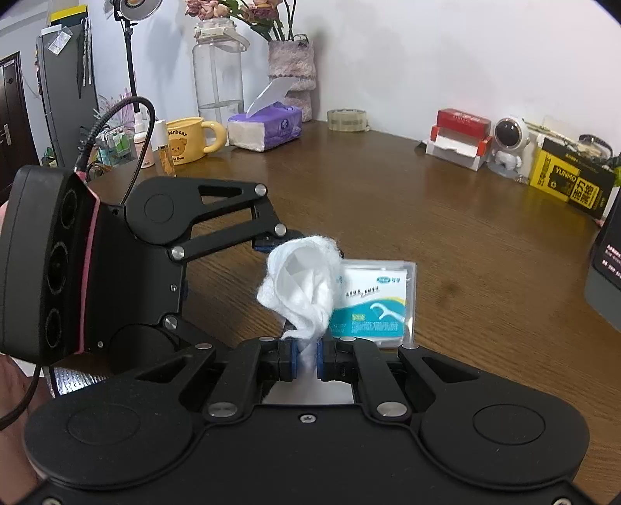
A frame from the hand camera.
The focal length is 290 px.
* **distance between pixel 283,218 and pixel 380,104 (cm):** 52
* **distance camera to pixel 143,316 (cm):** 14
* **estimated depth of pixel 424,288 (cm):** 25
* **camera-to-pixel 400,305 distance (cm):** 18
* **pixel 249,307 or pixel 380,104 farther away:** pixel 380,104
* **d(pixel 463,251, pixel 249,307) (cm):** 23
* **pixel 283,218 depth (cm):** 35
